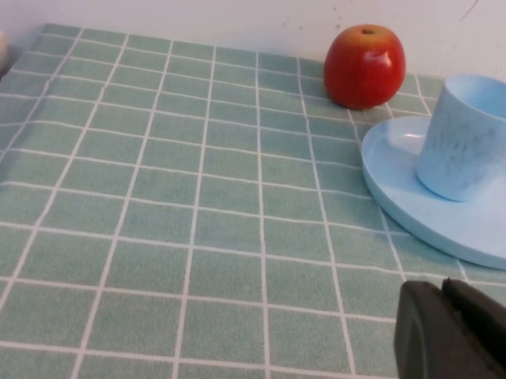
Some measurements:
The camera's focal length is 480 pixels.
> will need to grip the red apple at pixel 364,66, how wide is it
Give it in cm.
Side to side, the width of the red apple at pixel 364,66 is about 7.9 cm.
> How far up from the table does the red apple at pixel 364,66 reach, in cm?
In this pose, the height of the red apple at pixel 364,66 is 7.5 cm.
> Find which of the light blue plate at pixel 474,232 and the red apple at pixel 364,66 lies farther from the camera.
For the light blue plate at pixel 474,232 versus the red apple at pixel 364,66, the deeper object is the red apple.
